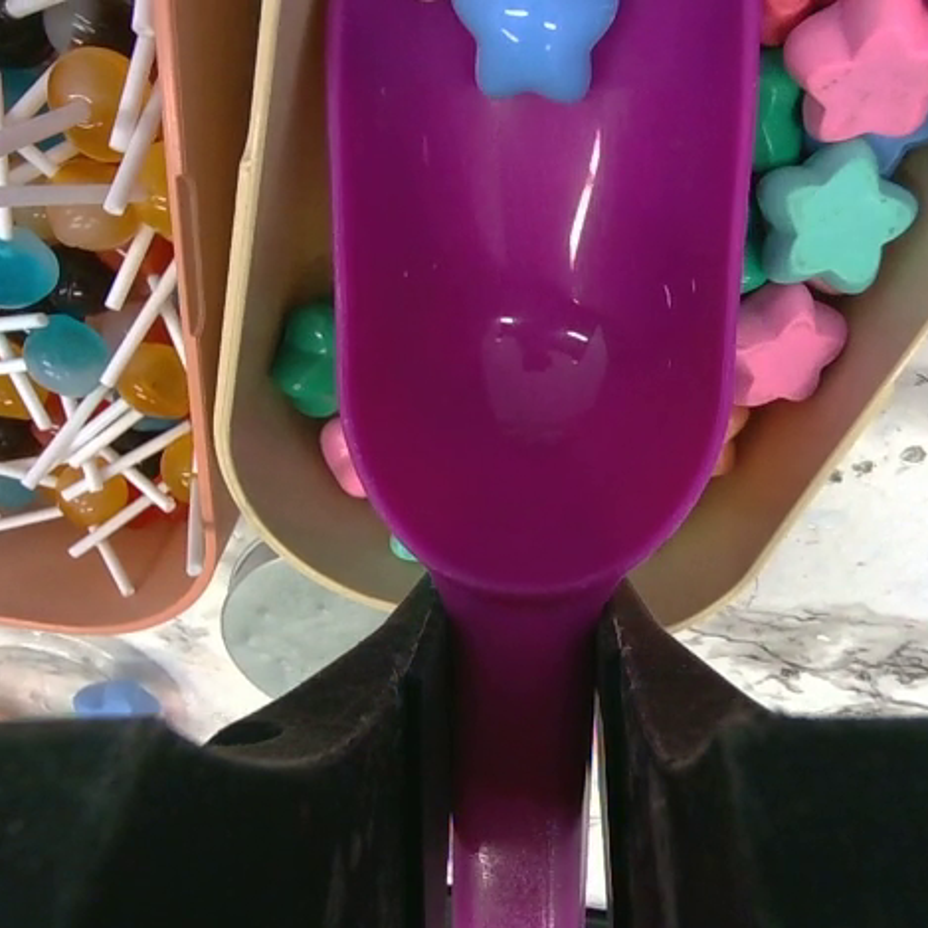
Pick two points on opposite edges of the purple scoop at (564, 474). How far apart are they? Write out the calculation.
Physical size ~ 5.0 cm
Edge pixels: (363, 474), (707, 474)
Size in the image = 707 - 363 = 344 px
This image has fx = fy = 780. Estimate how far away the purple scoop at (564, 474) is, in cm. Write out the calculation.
Distance from the camera = focal length * physical size / size in the image = 780 * 5.0 / 344 = 11.3 cm
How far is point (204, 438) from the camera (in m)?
0.13
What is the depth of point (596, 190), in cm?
11.3
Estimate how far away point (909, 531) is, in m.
0.20
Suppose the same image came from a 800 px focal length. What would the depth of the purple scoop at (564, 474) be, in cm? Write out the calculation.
Distance from the camera = focal length * physical size / size in the image = 800 * 5.0 / 344 = 11.6 cm
